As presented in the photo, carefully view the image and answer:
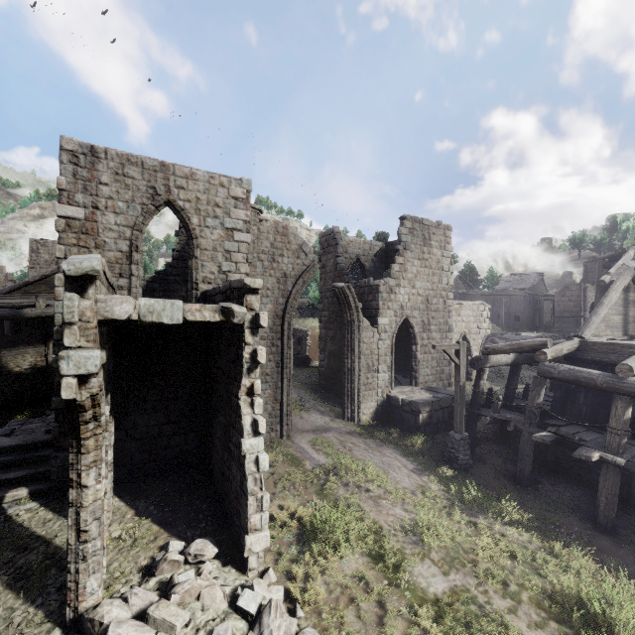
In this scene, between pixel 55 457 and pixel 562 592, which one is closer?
pixel 562 592

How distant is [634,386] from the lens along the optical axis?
8812mm

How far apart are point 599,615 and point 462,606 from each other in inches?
100

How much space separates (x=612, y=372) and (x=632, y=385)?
103 inches

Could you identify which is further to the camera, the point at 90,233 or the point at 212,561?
the point at 90,233

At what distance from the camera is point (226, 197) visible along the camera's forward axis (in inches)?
478

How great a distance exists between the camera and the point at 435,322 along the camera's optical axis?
1883 centimetres

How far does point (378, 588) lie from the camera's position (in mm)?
6820

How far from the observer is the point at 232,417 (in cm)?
827

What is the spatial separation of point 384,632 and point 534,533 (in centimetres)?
553

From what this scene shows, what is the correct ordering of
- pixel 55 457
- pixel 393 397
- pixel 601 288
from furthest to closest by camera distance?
pixel 601 288 → pixel 393 397 → pixel 55 457

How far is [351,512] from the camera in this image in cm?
906

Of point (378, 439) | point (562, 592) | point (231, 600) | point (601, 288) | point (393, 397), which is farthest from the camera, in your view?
point (601, 288)

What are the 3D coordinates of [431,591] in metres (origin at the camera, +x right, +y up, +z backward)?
(2.45, -5.93, -6.86)

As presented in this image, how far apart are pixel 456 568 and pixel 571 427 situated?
7.16 metres

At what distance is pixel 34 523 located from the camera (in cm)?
859

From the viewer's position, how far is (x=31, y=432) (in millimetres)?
11836

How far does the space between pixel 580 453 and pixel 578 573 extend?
3.05m

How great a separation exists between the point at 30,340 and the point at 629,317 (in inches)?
1198

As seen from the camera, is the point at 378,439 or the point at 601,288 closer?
the point at 378,439

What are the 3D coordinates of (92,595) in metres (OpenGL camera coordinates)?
(-4.24, -5.25, -5.99)

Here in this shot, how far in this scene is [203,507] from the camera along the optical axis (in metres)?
9.12

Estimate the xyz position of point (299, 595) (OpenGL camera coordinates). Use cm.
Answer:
(-37, -566, -646)
